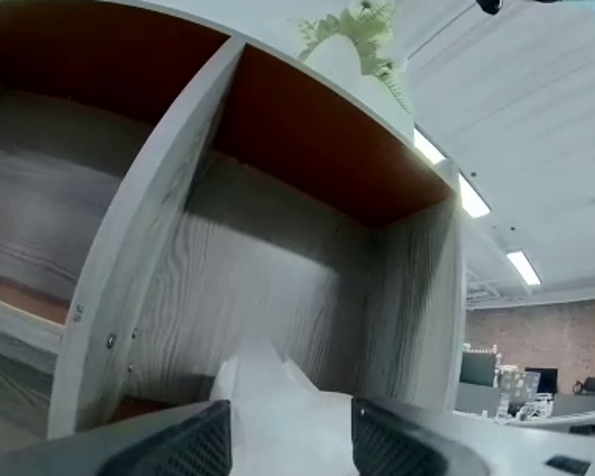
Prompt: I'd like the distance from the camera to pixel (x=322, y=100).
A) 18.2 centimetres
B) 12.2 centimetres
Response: A

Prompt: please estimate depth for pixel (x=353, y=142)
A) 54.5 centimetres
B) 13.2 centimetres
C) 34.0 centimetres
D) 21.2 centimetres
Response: D

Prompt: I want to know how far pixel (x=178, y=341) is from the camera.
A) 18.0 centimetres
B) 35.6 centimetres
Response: A

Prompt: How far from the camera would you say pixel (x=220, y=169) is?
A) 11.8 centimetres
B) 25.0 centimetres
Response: B

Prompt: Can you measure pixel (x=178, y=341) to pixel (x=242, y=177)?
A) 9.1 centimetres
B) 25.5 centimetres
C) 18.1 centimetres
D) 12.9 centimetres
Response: C

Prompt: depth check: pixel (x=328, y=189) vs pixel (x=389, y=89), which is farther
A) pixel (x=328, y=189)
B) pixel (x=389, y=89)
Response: B

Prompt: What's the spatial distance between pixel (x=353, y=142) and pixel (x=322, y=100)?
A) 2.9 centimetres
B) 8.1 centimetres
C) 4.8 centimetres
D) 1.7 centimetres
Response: C

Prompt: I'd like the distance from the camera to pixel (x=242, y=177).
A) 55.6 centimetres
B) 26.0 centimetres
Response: B

